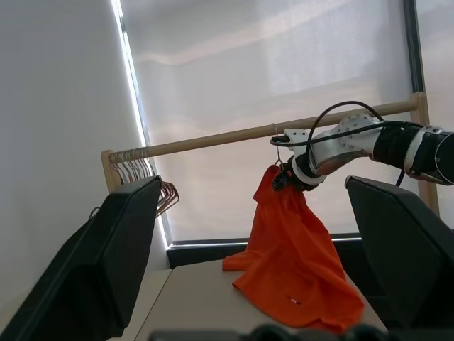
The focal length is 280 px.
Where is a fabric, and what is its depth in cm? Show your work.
Pixel: (294, 277)
Edges: (243, 293), (328, 234)
Apparent span = sqrt((328 - 243)^2 + (293 - 234)^2) = 103 px
Real span ≈ 19.7 cm
Depth = focal length * real span / apparent span = 280 * 19.7 / 103 = 53.6 cm
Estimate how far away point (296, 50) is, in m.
1.240
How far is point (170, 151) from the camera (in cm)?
72.7
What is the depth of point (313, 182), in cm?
50.3
